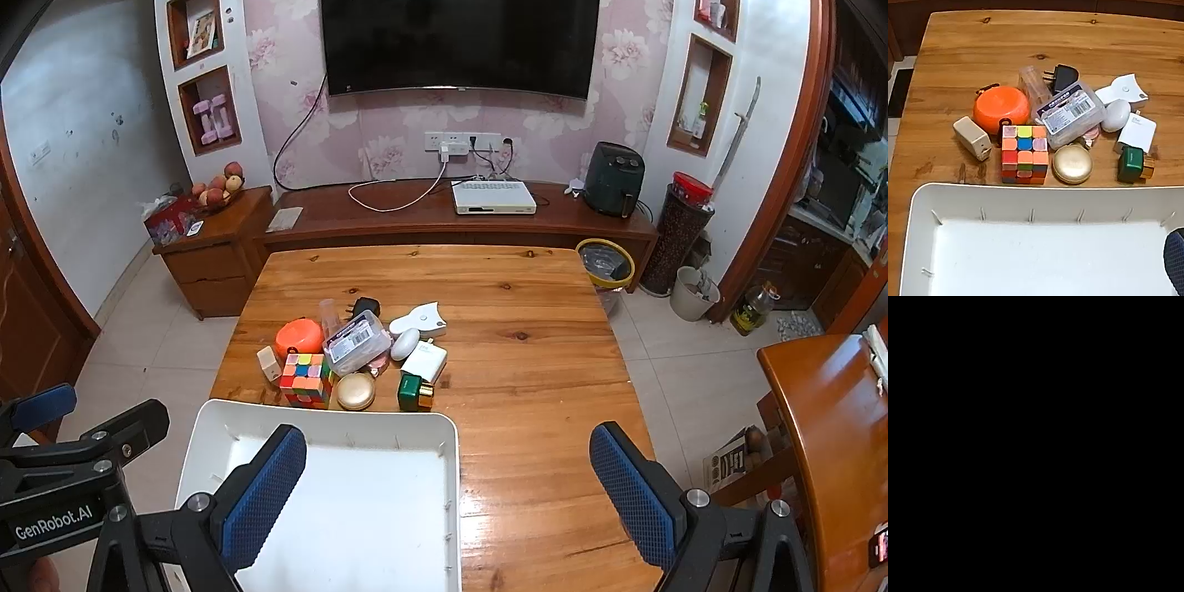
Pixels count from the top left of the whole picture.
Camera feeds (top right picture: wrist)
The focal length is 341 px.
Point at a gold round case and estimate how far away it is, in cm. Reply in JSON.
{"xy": [1073, 164], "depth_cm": 43.7}
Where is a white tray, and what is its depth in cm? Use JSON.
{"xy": [1054, 195], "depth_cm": 35.1}
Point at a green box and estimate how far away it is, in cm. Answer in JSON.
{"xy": [1132, 164], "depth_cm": 41.2}
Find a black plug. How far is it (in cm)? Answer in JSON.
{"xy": [1064, 77], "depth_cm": 50.3}
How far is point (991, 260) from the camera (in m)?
0.380
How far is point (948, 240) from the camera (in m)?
0.391
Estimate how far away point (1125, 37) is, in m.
0.594
